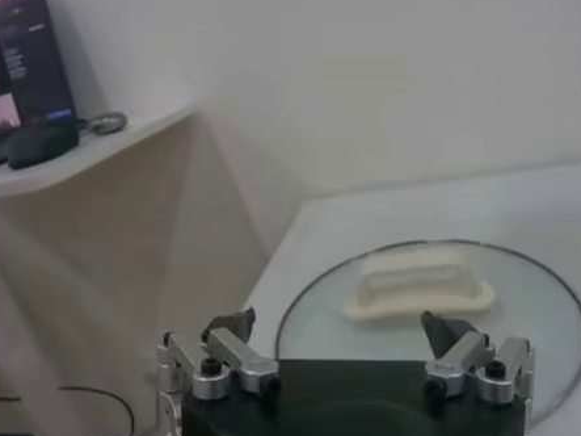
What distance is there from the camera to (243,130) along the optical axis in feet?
2.502

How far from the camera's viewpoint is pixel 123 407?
3.956ft

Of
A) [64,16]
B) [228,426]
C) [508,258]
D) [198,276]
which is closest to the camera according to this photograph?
[228,426]

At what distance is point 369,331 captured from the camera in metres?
0.413

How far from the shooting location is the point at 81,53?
794mm

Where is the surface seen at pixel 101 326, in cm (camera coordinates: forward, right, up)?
(108.9, -45.8, -26.3)

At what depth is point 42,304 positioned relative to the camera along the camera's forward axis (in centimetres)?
111.6

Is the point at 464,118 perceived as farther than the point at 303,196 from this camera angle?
No

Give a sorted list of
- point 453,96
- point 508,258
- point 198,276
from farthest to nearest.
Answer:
point 198,276, point 453,96, point 508,258

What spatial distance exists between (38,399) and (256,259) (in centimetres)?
65.0

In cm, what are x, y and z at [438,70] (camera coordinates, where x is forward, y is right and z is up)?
(62.6, 22.2, 22.1)

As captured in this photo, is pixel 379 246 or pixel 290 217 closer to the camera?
pixel 379 246

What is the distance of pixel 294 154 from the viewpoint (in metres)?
0.752

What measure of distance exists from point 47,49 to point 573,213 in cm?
85.3

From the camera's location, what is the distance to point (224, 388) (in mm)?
154

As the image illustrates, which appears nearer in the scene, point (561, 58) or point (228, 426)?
point (228, 426)

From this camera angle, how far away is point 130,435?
1.252 meters

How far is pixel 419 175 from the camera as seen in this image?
698 millimetres

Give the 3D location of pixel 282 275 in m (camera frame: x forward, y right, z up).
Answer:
(0.560, -0.009, -0.073)

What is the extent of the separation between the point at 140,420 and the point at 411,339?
1067 mm

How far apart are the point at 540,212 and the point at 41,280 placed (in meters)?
1.084

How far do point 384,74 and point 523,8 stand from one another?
0.208m

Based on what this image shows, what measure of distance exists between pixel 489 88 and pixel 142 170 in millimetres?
639
